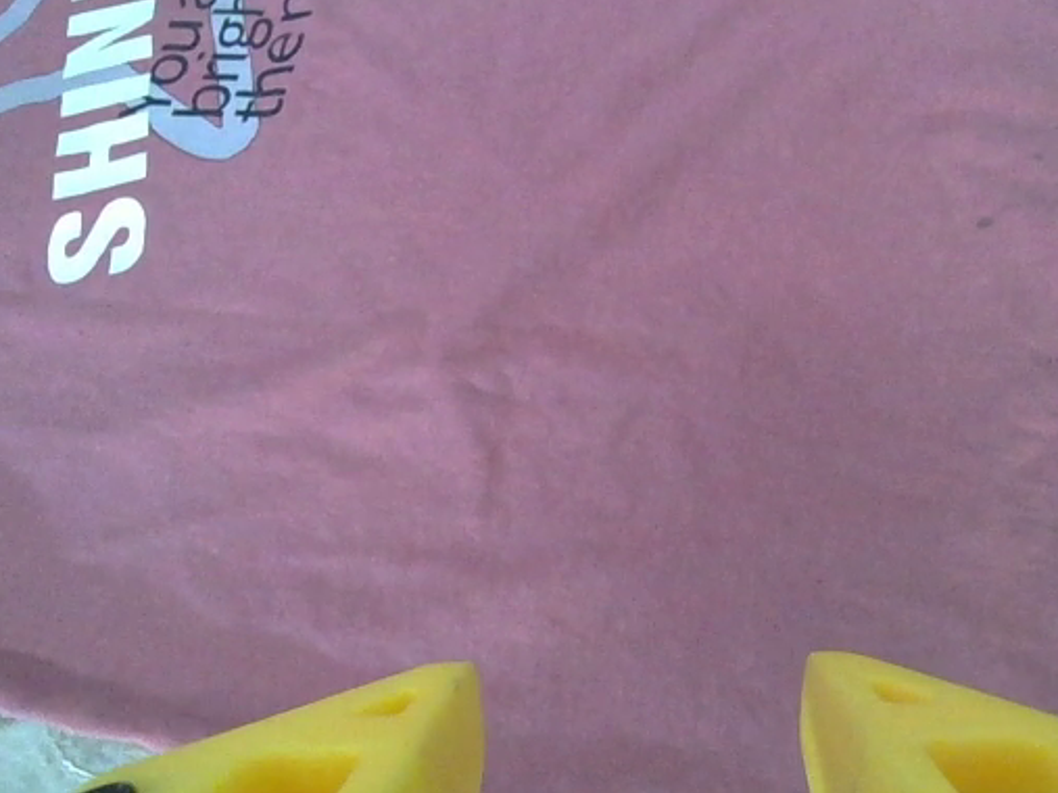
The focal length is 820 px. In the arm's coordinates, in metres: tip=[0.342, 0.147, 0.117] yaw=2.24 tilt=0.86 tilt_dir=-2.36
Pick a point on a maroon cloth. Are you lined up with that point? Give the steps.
Maroon cloth: at (706, 284)
Where the gripper would land if lowered vertically: (701, 718)
Error right in the picture ≈ 0.007 m
Error up in the picture ≈ 0.109 m
Picture right, in the arm's axes = (cos(yaw), sin(yaw)) = (cos(2.24), sin(2.24)) = (-0.620, 0.784)
Picture up, in the arm's axes = (-sin(yaw), cos(yaw)) = (-0.784, -0.620)
Move = error right × picture right + error up × picture up = 0.007 × (-0.620, 0.784) + 0.109 × (-0.784, -0.620) = (-0.090, -0.062) m
Target = tip + move = (0.342, 0.147) + (-0.090, -0.062) = (0.252, 0.085) m
Length of the move = √((-0.090)² + (-0.062)²) = 0.109 m
Lined up (within 0.02 m)? 0.109 ≥ 0.02, so no
